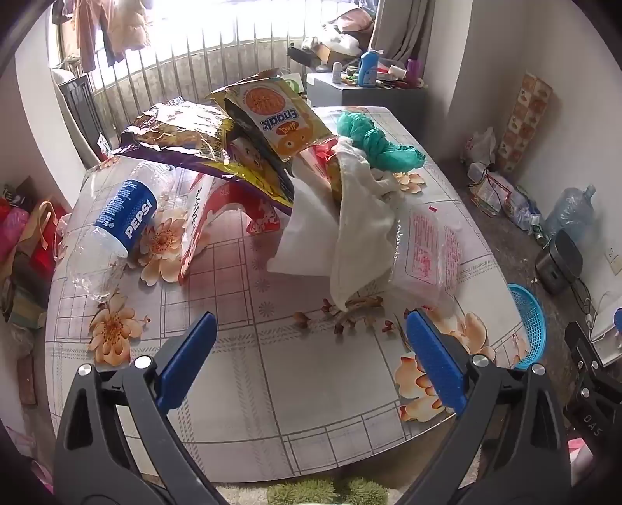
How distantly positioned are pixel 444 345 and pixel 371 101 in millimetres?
1141

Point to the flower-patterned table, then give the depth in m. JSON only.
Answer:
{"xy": [311, 373], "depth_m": 0.175}

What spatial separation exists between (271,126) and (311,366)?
211 mm

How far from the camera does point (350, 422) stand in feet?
0.488

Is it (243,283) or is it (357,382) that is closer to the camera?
(357,382)

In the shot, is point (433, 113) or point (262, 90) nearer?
point (262, 90)

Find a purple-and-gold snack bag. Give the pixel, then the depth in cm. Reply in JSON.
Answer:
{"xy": [187, 136], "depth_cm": 15.0}

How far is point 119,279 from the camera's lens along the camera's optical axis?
8.50 inches

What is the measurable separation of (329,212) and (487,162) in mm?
1467

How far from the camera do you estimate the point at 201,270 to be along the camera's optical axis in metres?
0.231

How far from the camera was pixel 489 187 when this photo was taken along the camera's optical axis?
1.020 metres

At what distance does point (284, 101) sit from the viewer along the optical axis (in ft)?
0.680

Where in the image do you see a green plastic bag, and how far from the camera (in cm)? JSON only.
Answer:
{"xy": [373, 140], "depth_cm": 25.0}

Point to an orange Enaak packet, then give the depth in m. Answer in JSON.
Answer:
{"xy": [280, 117], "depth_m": 0.202}

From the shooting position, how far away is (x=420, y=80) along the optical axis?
0.974m

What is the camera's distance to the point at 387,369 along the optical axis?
0.176m

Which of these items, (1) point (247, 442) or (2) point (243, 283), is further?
(2) point (243, 283)

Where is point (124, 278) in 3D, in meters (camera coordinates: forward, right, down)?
(0.217, -0.225, 0.038)

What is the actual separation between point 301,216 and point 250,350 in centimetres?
12.0

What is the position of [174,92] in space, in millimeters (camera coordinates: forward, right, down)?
(1607, -1297, -1446)

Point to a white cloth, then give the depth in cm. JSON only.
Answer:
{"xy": [358, 218], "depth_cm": 19.9}

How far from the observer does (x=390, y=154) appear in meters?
0.252

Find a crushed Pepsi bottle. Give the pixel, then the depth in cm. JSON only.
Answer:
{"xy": [117, 229], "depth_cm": 19.8}
